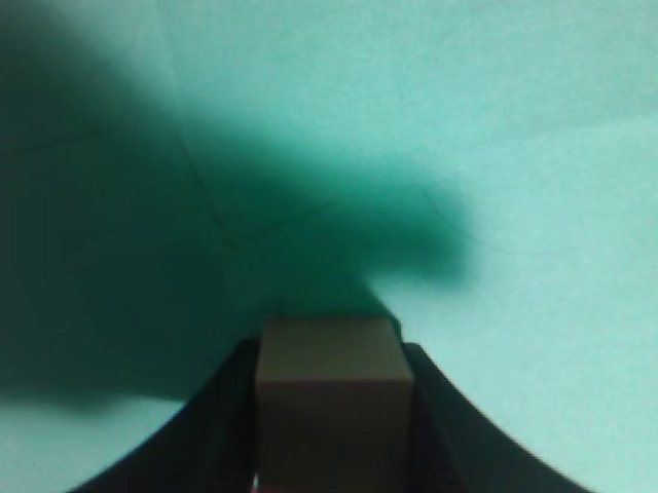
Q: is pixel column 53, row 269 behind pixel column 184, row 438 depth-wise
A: yes
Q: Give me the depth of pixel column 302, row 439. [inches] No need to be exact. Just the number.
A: 4
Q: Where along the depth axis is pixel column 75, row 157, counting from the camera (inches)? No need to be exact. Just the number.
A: 4
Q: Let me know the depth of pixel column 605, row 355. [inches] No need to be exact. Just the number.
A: 5
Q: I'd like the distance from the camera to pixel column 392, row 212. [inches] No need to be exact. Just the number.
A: 5
